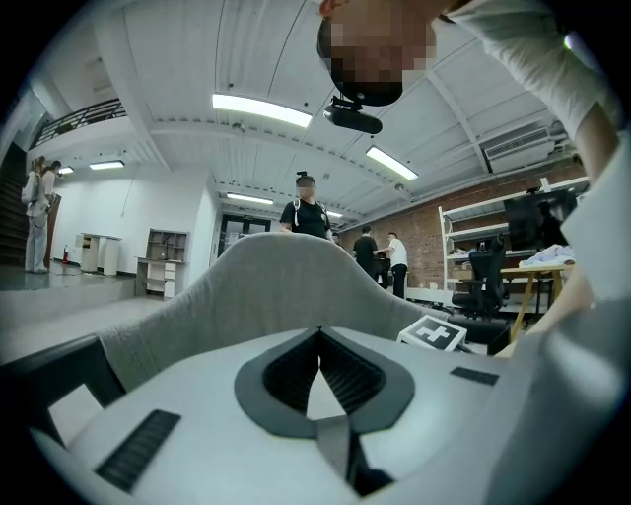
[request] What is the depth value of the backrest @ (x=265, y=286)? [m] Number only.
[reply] 0.27
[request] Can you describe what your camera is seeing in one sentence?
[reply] A fisheye view over a grey padded chair with a white box marked with a cross on it, in a large white room with a brick wall, where a person wearing a head-mounted device leans in close and several others stand in the background.
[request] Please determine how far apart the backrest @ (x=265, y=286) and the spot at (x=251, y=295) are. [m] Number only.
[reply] 0.03
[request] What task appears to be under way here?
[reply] Someone seems to be using a hand-held gripper near a white box with a cross on a grey chair, perhaps to pick it up or place it.
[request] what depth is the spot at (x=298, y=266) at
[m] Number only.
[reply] 0.31
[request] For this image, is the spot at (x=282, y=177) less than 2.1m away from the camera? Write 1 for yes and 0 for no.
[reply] 0
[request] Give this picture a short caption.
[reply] Gripper above a grey chair in a workshop
